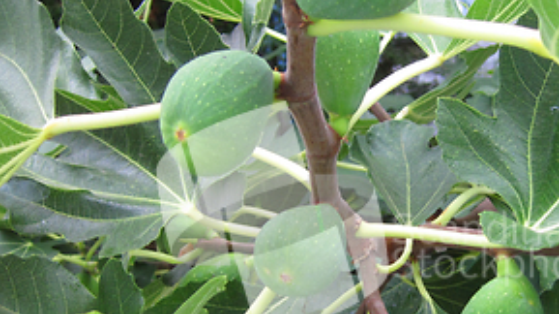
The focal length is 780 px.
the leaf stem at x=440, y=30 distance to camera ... 25 cm
